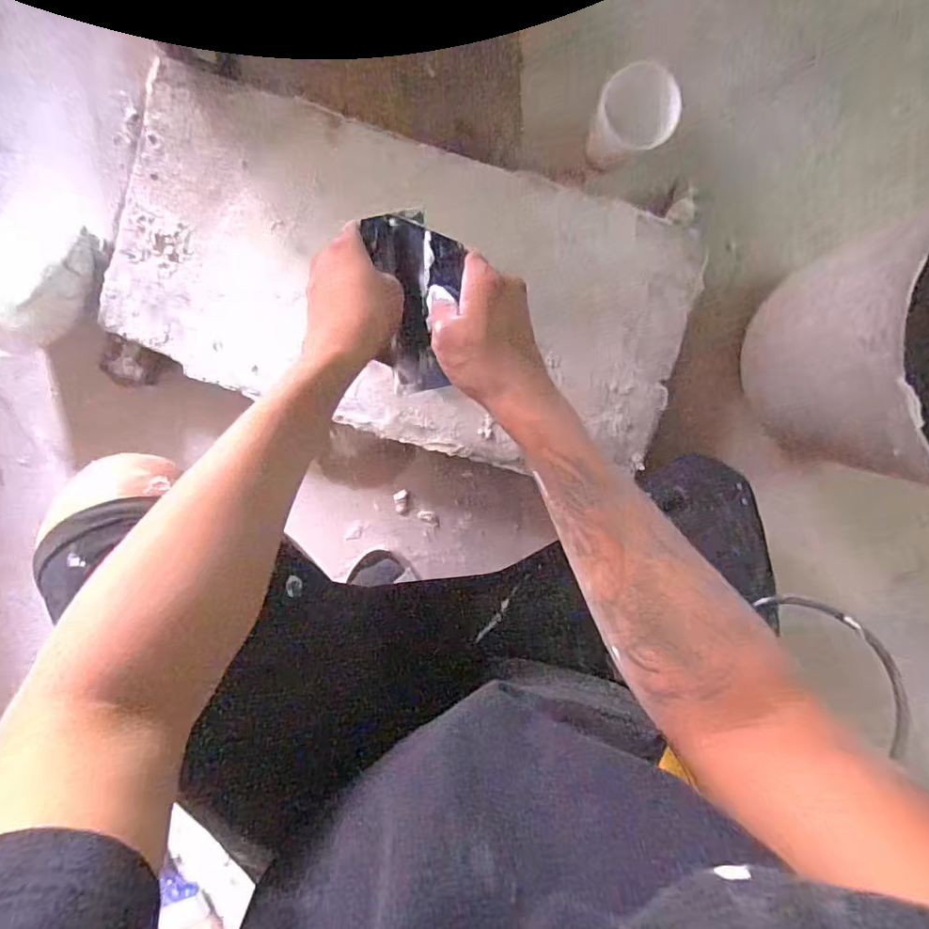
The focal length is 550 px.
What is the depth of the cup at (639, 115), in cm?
57.3
